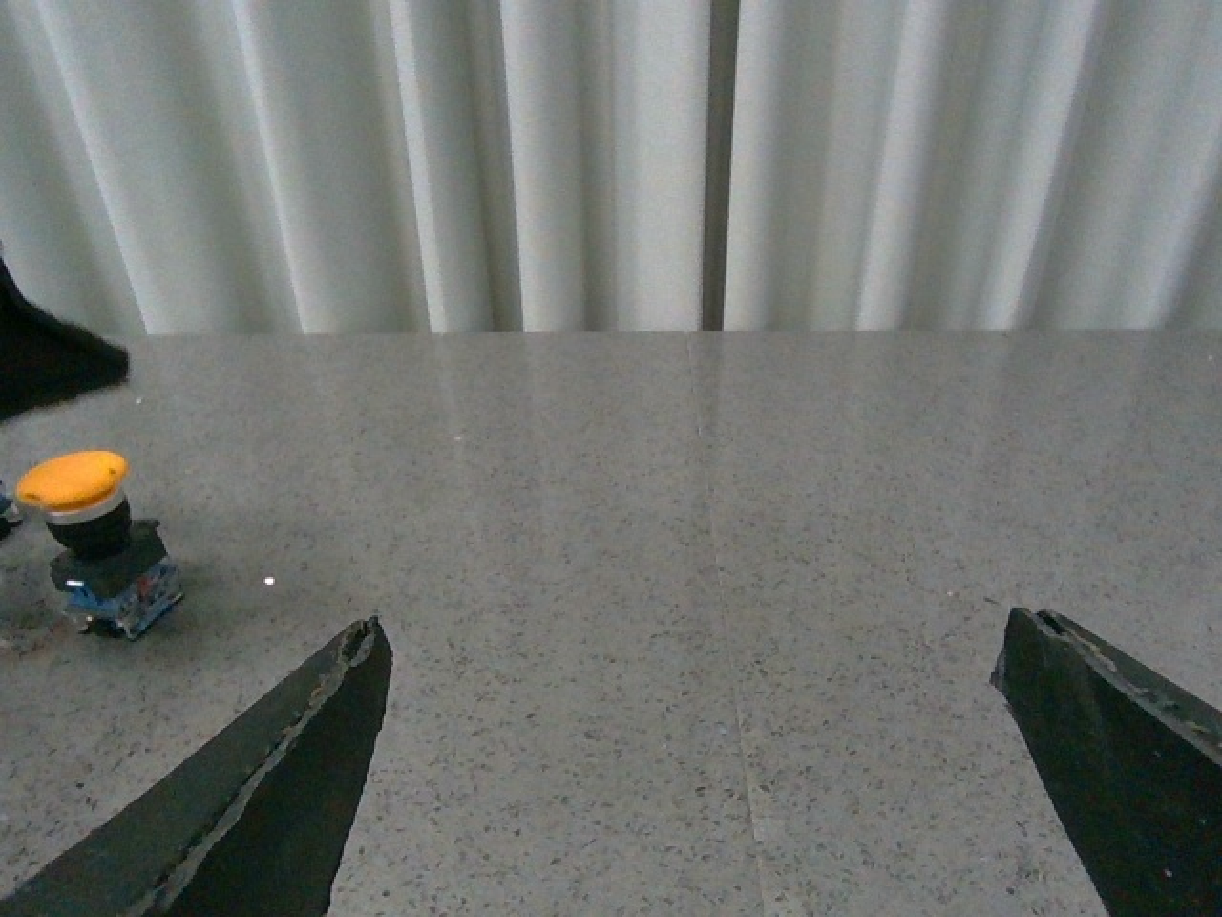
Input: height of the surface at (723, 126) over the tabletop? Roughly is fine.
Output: Its height is 0.16m.
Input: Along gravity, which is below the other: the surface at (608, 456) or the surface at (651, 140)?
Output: It's the surface at (608, 456).
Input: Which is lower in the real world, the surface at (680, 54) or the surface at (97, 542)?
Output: It's the surface at (97, 542).
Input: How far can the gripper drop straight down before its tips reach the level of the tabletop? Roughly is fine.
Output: I'd estimate 0.16m.
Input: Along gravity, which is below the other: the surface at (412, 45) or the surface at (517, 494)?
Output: It's the surface at (517, 494).
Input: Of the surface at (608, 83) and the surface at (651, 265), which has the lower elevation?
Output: It's the surface at (651, 265).
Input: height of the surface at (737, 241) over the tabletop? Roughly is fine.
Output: Its height is 0.07m.
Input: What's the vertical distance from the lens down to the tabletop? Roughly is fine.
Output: The camera is at 0.23m.
